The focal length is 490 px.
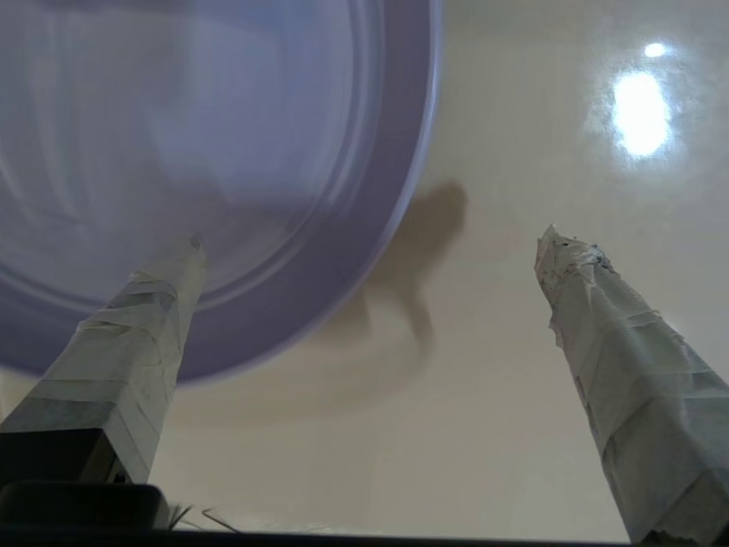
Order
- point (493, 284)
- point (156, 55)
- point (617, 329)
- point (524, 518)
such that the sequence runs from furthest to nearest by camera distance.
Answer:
point (524, 518) > point (493, 284) > point (156, 55) > point (617, 329)

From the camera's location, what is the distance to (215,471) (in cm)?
19.6

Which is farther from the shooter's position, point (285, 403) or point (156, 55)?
point (285, 403)

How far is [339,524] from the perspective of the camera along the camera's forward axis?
0.677ft

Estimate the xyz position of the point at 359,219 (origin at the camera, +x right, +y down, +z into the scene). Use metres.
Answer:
(-0.002, -0.016, 0.144)

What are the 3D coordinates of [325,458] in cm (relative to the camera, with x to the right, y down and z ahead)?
(-1.6, 7.4, 19.3)

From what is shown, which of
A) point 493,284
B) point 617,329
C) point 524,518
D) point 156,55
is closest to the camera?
point 617,329

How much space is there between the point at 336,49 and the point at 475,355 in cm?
11.1

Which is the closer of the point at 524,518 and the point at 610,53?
the point at 610,53

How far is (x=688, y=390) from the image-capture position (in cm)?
8.3

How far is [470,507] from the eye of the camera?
0.201 m

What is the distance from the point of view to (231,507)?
203 millimetres

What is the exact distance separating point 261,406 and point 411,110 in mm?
121

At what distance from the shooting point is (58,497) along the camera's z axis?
0.058 meters

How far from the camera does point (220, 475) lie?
0.197m

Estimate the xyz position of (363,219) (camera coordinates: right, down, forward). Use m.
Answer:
(0.000, -0.016, 0.142)

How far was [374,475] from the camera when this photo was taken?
0.642ft

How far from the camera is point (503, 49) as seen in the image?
139 mm

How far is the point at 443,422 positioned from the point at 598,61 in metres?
0.130

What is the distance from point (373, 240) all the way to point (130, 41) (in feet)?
0.300

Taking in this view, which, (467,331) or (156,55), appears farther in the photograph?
(467,331)

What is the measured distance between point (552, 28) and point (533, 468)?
15.5cm

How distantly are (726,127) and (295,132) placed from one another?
126 mm
